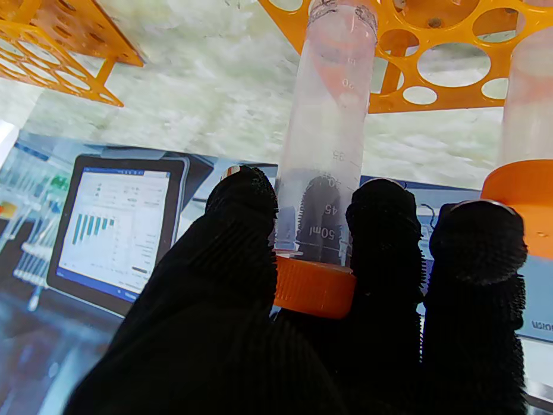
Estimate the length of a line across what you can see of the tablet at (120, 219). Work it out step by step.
Actual size ≈ 37.2 cm
Edges: (98, 306), (135, 160)
Apparent size = sqrt((135 - 98)^2 + (306 - 160)^2) = 151 px
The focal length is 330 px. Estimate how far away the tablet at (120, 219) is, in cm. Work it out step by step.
Distance from the camera = focal length * actual size / apparent size = 330 * 37.2 / 151 = 81.3 cm
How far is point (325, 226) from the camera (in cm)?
11.1
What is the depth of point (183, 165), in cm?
80.0
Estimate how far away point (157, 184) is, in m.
0.807
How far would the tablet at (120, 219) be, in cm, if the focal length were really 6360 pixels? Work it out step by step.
Distance from the camera = focal length * actual size / apparent size = 6360 * 37.2 / 151 = 1566.8 cm
